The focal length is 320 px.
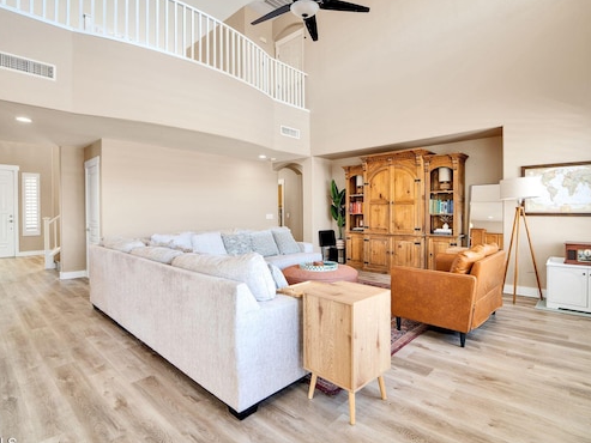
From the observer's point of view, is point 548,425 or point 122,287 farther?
point 122,287

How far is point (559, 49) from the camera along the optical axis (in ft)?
13.1

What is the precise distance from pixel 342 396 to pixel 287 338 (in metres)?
0.56

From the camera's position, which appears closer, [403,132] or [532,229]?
[532,229]

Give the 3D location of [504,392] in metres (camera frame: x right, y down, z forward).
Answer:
(1.45, 1.18, 2.19)

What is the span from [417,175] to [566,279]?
2.70m

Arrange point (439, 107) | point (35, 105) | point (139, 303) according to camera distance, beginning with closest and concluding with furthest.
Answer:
1. point (139, 303)
2. point (35, 105)
3. point (439, 107)

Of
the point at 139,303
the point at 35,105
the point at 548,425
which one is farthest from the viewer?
the point at 35,105

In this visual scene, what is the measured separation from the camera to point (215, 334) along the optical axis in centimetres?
208

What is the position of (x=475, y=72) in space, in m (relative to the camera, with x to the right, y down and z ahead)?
(2.76, -2.29, 4.69)

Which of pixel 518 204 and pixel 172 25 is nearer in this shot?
pixel 518 204

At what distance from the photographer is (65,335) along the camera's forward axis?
11.3ft

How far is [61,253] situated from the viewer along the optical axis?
6161mm

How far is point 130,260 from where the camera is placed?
127 inches

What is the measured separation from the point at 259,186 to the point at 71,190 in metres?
3.70

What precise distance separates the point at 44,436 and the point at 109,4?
7106 mm

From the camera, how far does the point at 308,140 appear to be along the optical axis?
7009 mm

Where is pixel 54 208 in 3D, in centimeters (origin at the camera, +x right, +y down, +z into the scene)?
(-647, -36, 909)

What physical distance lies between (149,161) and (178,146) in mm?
568

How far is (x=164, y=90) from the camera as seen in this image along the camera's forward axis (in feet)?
14.8

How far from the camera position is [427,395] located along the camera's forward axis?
86.2 inches

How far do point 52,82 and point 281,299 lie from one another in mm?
3744

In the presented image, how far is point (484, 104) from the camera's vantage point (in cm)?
462
